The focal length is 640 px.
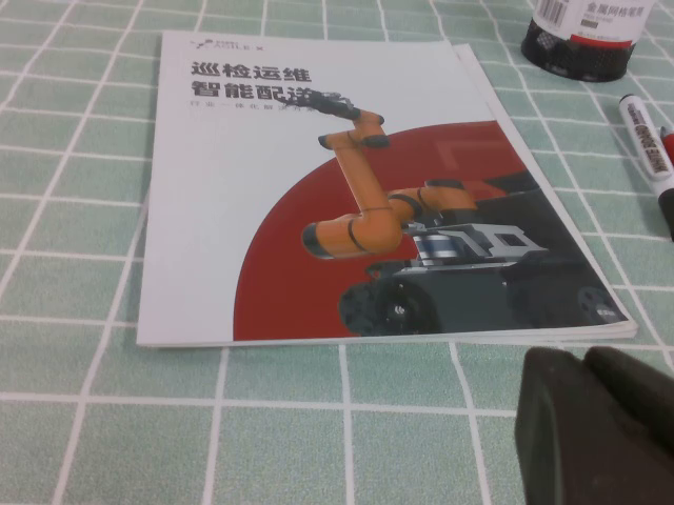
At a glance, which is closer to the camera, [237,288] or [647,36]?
[237,288]

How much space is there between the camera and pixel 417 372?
0.262 meters

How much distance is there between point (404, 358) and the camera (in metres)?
0.267

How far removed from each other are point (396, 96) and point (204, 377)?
0.259 m

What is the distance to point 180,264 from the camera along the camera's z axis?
29.1cm

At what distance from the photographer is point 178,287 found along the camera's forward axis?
0.922 feet

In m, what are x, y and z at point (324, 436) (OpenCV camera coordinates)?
(-0.002, 0.065, 0.236)

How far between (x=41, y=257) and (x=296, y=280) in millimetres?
114

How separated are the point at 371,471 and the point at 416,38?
384 millimetres

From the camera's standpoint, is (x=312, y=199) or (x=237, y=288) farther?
(x=312, y=199)

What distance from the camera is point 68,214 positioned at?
1.024 feet

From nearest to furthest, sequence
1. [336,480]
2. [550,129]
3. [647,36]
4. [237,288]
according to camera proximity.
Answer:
[336,480]
[237,288]
[550,129]
[647,36]

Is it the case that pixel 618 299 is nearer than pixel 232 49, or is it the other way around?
pixel 618 299

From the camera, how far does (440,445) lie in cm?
23.8

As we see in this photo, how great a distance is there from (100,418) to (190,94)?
0.238 metres

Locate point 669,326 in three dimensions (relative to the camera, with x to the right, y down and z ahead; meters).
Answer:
(0.157, 0.031, 0.298)

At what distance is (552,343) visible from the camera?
28.3 cm

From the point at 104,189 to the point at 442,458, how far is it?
0.213 meters

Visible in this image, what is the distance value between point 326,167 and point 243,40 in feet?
0.550

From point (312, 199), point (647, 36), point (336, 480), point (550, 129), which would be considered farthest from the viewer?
point (647, 36)

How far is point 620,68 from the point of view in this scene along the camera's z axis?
486 mm

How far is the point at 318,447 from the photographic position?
0.761ft

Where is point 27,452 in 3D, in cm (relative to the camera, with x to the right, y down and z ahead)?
(-10.3, 6.6, 21.9)
